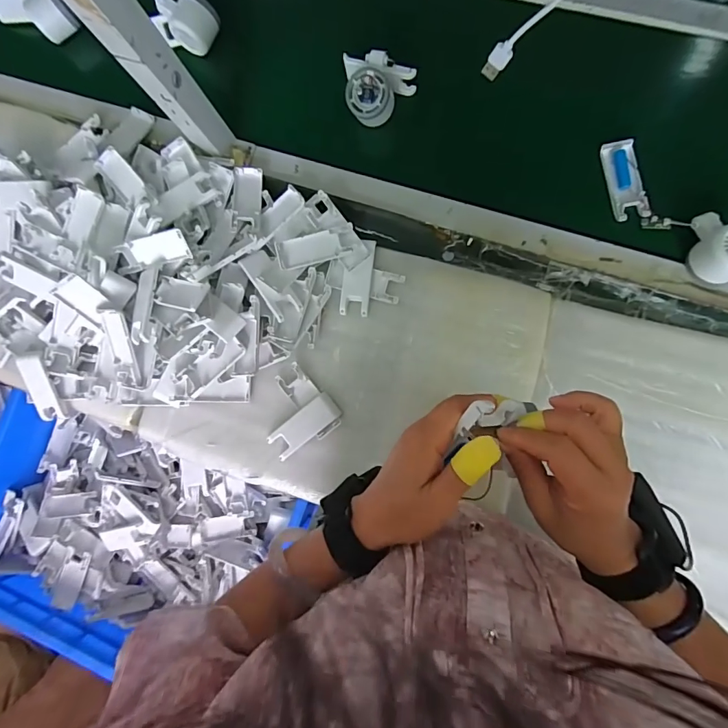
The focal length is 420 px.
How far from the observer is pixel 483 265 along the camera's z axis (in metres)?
0.564

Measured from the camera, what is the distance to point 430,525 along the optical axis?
282mm

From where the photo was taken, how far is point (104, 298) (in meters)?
0.533

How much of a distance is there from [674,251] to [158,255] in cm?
66.7

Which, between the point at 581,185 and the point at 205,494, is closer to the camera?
the point at 581,185

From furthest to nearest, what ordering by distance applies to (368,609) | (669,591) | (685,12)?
(685,12)
(669,591)
(368,609)

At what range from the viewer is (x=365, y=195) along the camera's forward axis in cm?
58.7

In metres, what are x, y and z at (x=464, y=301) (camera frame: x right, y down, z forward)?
(0.131, -0.082, 0.546)

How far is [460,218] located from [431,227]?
0.041 m

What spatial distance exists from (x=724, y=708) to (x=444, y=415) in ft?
0.679

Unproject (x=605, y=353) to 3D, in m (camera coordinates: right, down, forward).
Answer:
(0.304, -0.013, 0.527)

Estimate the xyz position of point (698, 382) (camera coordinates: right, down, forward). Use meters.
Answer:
(0.411, 0.022, 0.514)

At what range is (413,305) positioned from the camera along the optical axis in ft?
1.827

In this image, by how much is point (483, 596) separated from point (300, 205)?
49.5 cm

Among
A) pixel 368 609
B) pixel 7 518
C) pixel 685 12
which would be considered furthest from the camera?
pixel 7 518

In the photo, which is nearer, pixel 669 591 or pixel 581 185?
pixel 669 591

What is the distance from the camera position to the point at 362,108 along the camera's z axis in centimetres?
56.2

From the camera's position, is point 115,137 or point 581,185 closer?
point 581,185

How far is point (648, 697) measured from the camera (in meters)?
0.219

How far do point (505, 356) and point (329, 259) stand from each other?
26.5 cm

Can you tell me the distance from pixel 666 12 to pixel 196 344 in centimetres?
76.7

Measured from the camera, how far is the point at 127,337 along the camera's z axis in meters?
0.543

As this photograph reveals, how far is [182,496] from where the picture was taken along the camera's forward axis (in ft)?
2.374
